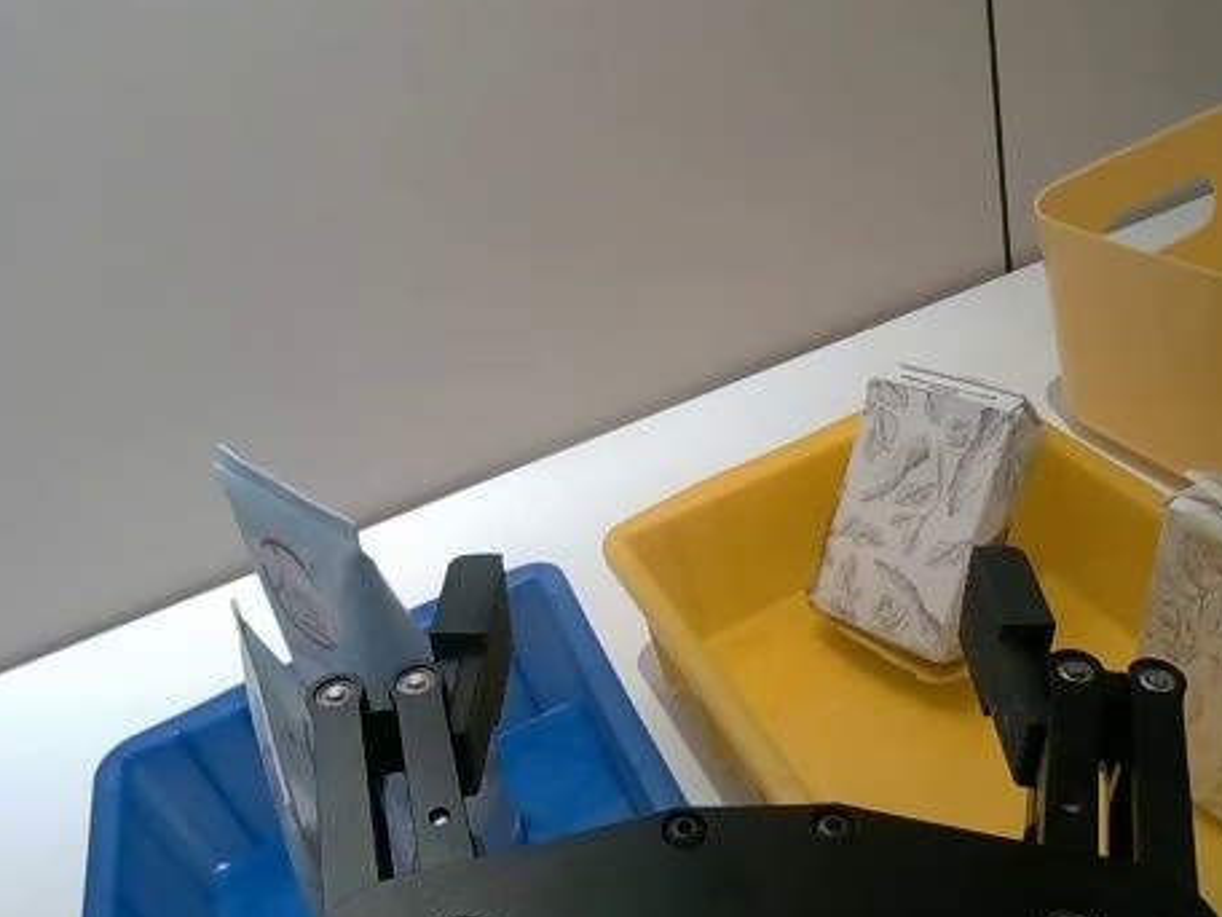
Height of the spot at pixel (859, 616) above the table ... 4 cm.
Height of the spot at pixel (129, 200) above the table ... 20 cm.
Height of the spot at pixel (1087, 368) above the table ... 6 cm.
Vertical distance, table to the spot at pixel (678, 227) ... 10 cm.
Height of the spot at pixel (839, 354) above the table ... 0 cm.
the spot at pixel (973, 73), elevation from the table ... 14 cm.
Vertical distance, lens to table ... 30 cm.
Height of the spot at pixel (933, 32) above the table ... 17 cm.
